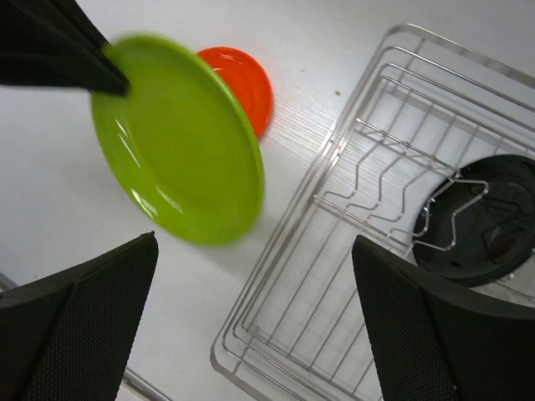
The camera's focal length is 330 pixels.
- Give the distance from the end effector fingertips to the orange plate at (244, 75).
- 35.0 cm
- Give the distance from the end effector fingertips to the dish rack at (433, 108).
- 36.8 cm
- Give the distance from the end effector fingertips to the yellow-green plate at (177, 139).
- 11.2 cm
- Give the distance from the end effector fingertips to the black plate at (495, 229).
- 27.7 cm
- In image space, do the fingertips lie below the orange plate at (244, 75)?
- yes
